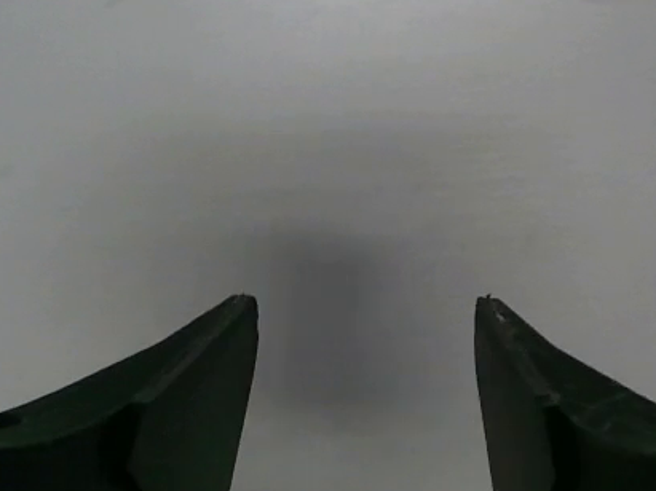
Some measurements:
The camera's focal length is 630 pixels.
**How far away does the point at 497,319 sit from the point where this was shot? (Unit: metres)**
0.121 m or so.

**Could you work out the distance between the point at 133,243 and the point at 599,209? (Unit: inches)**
Straight line: 7.0 in.

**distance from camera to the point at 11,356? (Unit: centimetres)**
Around 26.2 cm.

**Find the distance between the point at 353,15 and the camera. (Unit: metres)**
Looks like 0.215 m.

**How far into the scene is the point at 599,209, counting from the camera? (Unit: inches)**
About 9.2 in.

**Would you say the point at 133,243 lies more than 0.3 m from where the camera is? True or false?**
false

